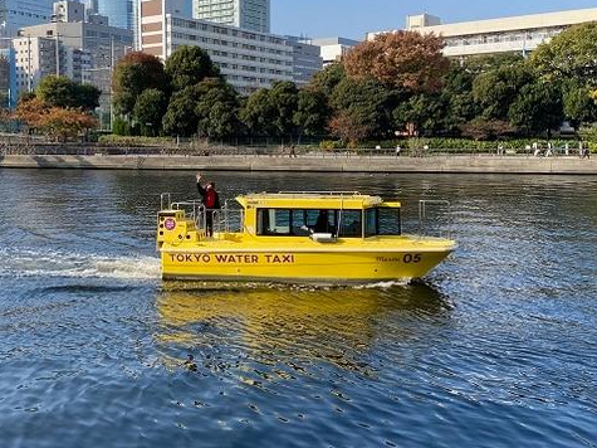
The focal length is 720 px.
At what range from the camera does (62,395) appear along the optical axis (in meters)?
12.6

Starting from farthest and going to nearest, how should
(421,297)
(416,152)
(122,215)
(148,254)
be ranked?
1. (416,152)
2. (122,215)
3. (148,254)
4. (421,297)

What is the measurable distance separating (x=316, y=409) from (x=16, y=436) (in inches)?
189

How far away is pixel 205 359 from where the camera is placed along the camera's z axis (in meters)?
14.8

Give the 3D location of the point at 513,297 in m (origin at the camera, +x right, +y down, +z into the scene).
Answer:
(5.99, 2.04, 20.53)

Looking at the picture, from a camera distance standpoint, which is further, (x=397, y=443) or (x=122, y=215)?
(x=122, y=215)

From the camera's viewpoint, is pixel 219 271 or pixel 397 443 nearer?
pixel 397 443

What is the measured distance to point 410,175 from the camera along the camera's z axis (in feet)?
230

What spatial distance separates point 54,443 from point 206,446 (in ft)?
7.52

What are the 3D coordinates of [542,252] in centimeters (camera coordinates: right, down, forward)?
(916, 105, 2763)

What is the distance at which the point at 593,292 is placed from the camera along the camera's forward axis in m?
21.1

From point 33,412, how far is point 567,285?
53.3 feet

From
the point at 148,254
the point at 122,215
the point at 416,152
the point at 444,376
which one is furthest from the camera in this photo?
the point at 416,152

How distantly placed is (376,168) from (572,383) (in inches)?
2412

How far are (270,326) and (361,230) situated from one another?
537 centimetres

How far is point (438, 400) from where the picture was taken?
41.8 feet

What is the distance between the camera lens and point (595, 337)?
16.7 m

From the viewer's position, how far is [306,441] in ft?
36.5

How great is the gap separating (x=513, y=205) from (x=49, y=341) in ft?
108

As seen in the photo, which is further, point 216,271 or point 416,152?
point 416,152

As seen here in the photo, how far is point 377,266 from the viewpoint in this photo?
20.9m

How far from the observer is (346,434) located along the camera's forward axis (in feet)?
37.4

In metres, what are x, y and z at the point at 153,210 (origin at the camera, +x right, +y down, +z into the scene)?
(-8.05, -0.73, 39.65)
